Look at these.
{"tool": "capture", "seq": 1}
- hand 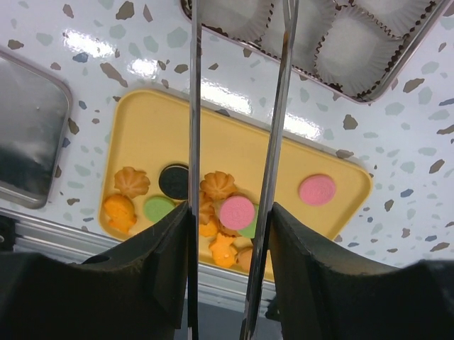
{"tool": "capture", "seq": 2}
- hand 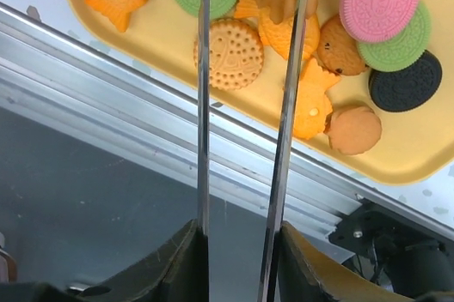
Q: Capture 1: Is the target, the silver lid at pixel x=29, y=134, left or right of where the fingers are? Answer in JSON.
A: {"estimate": "left"}
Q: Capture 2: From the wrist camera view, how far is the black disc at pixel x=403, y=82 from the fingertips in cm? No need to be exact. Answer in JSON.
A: {"estimate_cm": 16}
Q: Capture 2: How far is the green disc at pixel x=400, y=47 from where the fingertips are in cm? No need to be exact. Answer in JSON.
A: {"estimate_cm": 15}
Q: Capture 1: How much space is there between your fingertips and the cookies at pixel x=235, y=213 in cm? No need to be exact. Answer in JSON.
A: {"estimate_cm": 20}
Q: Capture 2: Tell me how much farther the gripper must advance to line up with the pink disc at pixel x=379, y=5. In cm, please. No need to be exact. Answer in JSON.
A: {"estimate_cm": 11}
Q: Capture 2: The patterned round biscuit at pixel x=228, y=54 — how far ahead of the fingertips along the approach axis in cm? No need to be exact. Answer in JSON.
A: {"estimate_cm": 13}
